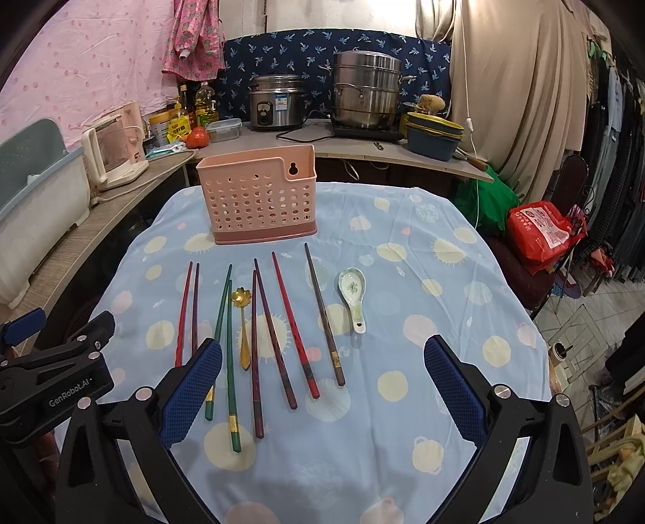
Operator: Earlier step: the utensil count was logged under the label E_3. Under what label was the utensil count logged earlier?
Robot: The utensil count was logged under the label E_3.
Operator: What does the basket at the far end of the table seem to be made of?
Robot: It seems to be made of plastic.
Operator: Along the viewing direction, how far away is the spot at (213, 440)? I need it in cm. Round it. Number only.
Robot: 19
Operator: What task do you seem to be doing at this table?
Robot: Tidying utensils, perhaps into the basket.
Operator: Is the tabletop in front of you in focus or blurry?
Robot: The tabletop is in focus and looks clear.
